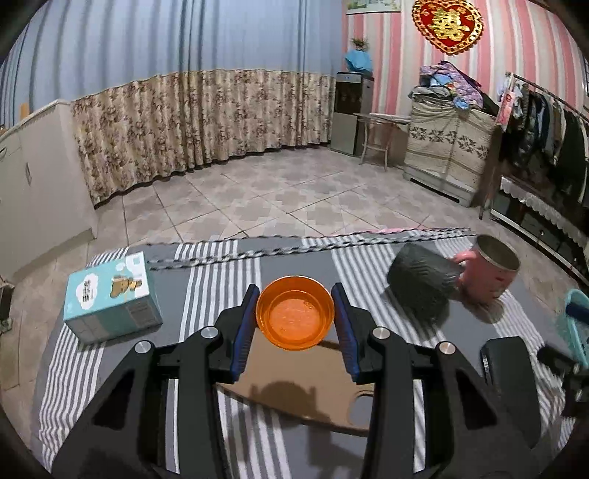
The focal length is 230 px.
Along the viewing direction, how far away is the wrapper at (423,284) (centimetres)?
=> I'd say 19.3 centimetres.
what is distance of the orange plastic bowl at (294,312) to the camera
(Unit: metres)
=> Looks like 0.107 metres.
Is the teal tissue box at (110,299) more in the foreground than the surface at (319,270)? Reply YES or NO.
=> YES
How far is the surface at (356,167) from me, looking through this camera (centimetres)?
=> Somewhere near 219.0 centimetres.
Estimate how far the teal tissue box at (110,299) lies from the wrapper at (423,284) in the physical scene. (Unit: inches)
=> My estimate is 11.8 inches.
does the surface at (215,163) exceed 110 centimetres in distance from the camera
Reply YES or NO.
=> YES
